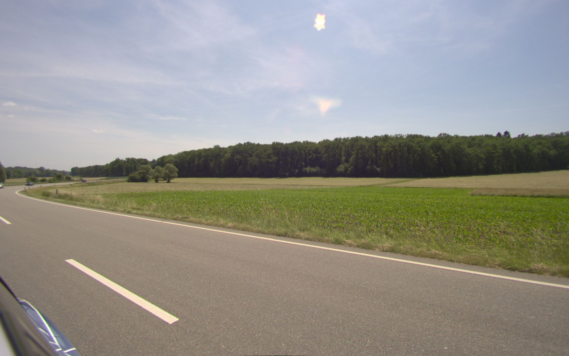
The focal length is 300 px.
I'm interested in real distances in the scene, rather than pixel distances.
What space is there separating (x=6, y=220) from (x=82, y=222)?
366 cm

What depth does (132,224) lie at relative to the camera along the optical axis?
36.2ft

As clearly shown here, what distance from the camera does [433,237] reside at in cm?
1245

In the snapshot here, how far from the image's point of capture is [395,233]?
13476 mm

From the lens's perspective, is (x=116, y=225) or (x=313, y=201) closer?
(x=116, y=225)

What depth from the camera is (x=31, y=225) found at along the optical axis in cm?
1093

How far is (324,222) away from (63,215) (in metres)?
13.5

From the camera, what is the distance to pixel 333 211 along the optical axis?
909 inches

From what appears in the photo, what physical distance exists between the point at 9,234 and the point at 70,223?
2535mm

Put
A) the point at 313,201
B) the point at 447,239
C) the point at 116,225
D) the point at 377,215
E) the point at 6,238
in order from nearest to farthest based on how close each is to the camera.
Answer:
1. the point at 6,238
2. the point at 116,225
3. the point at 447,239
4. the point at 377,215
5. the point at 313,201

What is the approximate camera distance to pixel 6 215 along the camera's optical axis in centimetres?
1460

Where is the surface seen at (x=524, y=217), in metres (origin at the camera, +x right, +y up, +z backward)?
(14.48, -2.35, -17.48)

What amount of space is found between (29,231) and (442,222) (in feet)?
66.0

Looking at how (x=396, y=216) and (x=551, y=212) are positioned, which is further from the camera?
(x=551, y=212)

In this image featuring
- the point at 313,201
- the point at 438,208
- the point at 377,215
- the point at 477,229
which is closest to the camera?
the point at 477,229

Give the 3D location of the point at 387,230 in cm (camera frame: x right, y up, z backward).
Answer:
(501, -242, -1378)

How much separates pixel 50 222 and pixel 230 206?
17287 mm

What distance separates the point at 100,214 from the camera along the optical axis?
1494cm

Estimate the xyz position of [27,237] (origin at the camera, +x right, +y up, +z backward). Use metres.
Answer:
(-7.09, -1.64, -8.29)

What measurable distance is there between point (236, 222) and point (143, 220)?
367 centimetres

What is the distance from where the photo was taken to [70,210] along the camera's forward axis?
56.6 feet

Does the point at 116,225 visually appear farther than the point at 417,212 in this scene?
No

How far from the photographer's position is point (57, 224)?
11.0m
